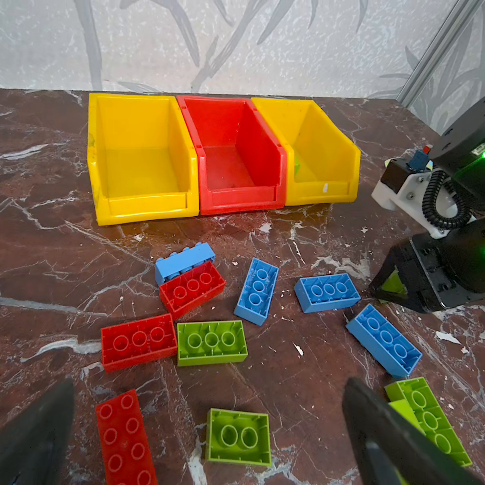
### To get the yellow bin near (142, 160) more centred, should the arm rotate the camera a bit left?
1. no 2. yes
2

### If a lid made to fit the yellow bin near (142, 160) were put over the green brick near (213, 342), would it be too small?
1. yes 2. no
2

